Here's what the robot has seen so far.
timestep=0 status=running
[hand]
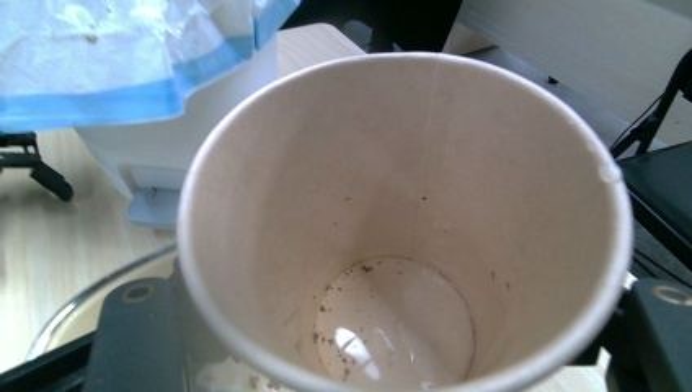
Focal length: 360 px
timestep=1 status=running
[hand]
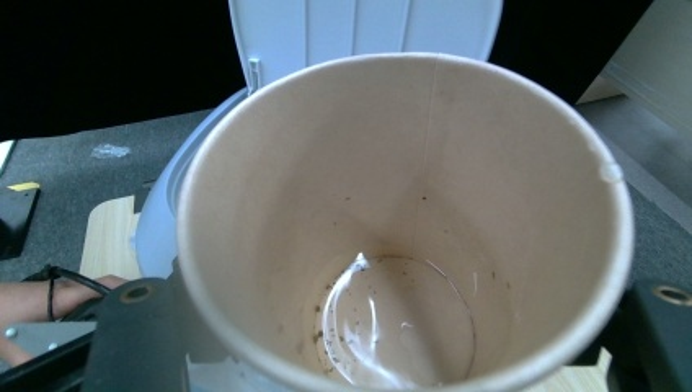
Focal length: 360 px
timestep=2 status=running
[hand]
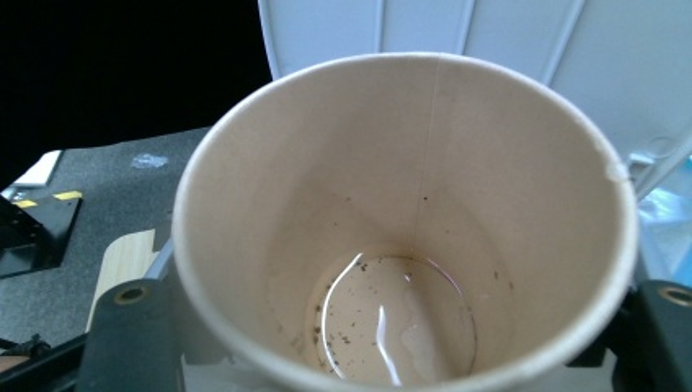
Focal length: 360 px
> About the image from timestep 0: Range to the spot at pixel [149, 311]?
0.061 metres.
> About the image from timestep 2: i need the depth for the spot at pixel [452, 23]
0.128 metres.
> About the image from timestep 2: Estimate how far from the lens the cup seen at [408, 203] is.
0.160 metres.
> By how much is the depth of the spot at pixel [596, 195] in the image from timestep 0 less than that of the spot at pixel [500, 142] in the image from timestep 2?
0.028 metres.
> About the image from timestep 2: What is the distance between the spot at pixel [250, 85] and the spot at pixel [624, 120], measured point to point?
1.261 metres.
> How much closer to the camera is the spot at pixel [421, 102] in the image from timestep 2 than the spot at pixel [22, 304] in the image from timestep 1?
0.194 metres.
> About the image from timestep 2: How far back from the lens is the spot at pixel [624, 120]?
0.125 metres.
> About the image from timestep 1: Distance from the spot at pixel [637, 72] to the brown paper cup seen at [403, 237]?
1.707 metres.
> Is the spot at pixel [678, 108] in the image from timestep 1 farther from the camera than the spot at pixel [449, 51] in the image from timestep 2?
Yep.
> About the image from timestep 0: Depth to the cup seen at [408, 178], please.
0.146 metres.
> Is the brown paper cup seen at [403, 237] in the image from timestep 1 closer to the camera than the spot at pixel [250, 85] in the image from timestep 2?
Yep.
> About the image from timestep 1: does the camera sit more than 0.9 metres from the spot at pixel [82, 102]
Yep.
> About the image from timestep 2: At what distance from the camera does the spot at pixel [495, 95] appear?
0.094 metres.
